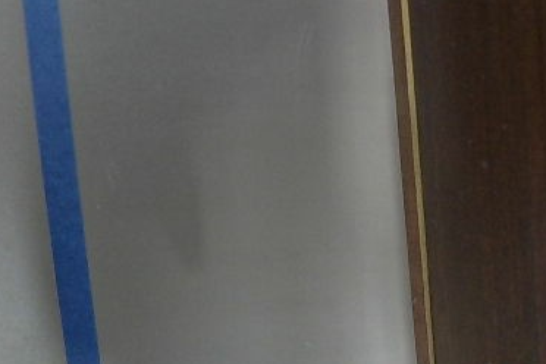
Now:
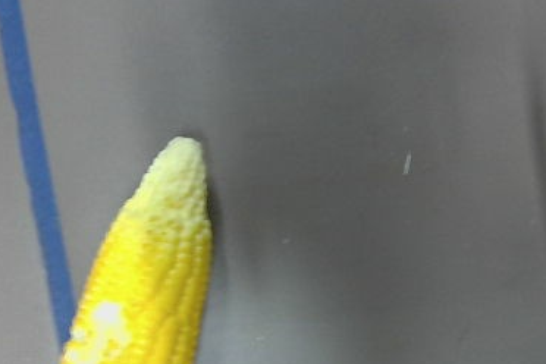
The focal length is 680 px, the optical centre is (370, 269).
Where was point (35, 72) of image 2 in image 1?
out of view
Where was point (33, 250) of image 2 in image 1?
out of view
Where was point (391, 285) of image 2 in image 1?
out of view
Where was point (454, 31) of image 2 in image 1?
out of view
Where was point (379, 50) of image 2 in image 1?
out of view
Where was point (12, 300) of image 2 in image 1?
out of view
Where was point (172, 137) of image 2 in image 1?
out of view
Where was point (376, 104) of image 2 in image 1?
out of view
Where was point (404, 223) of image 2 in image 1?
out of view
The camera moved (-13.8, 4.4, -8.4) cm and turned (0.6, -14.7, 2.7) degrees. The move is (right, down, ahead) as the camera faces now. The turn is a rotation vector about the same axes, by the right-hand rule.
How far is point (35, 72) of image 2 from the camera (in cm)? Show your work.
Match in image 1: out of view, so can't triangulate
Depth ≈ 28.0 cm
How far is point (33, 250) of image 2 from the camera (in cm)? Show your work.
Match in image 1: out of view, so can't triangulate
Depth ≈ 28.7 cm
